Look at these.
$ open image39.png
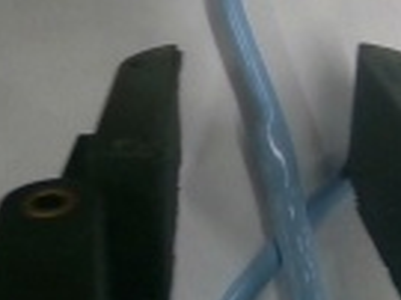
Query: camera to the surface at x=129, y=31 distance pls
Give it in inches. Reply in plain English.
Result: 4.6 inches from the camera.
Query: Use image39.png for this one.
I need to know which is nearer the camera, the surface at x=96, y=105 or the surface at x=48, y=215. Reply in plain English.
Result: The nearer one is the surface at x=48, y=215.
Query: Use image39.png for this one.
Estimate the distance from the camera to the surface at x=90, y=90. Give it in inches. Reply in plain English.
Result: That's 4.6 inches.
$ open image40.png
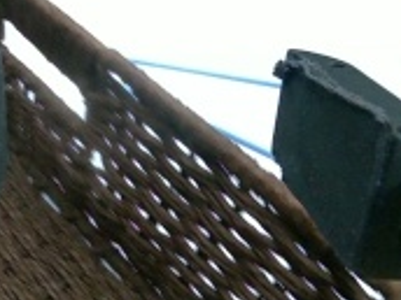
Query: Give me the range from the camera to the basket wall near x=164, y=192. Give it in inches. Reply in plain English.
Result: That's 8.6 inches.
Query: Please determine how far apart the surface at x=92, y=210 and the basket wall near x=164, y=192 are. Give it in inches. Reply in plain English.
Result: My estimate is 2.4 inches.
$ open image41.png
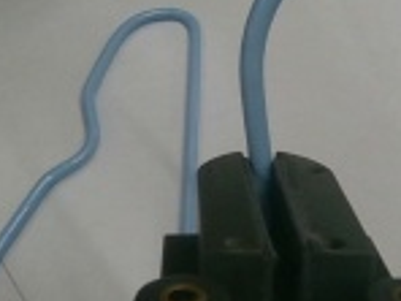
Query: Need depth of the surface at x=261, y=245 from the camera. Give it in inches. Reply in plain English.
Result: I'd say 3.0 inches.
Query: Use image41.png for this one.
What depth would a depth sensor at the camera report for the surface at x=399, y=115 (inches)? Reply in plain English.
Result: Around 8.9 inches.
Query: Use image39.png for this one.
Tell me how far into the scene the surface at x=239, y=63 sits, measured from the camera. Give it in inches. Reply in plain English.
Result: It's about 4.6 inches away.
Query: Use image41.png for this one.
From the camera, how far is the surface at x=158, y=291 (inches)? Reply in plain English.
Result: About 2.7 inches.
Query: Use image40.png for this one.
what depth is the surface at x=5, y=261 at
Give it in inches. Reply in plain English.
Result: Roughly 9.9 inches.
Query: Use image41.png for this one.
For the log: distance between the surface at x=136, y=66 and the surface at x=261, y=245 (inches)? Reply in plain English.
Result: 6.4 inches
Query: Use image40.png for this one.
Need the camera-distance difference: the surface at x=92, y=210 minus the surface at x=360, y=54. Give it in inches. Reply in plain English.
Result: Something like -8.7 inches.
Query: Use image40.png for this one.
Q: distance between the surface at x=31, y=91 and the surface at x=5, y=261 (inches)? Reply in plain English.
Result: About 3.6 inches apart.
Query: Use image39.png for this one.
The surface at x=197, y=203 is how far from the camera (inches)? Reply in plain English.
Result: Depth: 4.6 inches.
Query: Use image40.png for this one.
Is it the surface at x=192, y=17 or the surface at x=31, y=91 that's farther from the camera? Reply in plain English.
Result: The surface at x=192, y=17 lies farther out.
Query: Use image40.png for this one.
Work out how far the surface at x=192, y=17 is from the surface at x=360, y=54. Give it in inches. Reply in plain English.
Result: 6.1 inches
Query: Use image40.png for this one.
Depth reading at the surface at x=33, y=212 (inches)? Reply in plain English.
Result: Approximately 10.8 inches.
